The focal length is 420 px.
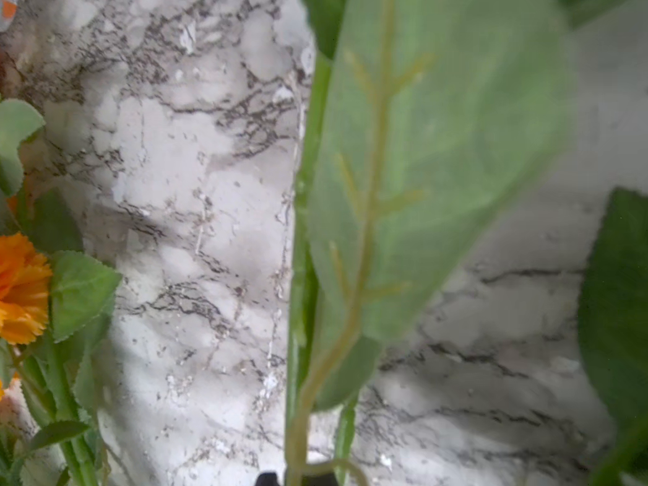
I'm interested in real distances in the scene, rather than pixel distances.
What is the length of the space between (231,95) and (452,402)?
117 millimetres

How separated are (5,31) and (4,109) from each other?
9.3cm

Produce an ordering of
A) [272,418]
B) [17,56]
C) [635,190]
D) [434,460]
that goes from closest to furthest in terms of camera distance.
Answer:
1. [635,190]
2. [434,460]
3. [272,418]
4. [17,56]

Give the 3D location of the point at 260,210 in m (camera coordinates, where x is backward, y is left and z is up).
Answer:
(-0.143, 0.022, 0.010)

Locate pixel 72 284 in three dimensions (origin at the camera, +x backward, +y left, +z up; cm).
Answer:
(-15.1, 9.8, -1.5)

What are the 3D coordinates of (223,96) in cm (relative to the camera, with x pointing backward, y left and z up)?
(-14.8, 3.7, 4.9)

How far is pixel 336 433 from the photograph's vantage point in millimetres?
132

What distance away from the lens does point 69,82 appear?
189mm

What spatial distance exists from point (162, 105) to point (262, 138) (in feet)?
0.17

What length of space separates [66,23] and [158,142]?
0.08m

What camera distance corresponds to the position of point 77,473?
15.6 centimetres

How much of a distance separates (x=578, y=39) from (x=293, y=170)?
3.10 inches

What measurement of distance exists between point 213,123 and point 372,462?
0.12 meters

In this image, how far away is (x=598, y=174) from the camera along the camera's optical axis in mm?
102

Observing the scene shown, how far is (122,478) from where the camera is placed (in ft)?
0.59

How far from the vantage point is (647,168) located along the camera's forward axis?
0.323ft

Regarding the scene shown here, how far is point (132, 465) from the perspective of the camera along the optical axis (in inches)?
7.00

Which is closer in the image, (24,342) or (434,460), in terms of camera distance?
(434,460)

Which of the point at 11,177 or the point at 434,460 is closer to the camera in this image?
the point at 434,460

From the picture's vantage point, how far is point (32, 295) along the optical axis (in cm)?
14.9

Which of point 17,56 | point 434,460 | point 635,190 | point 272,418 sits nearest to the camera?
point 635,190

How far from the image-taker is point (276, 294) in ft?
0.46

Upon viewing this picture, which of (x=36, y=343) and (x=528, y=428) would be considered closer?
(x=528, y=428)
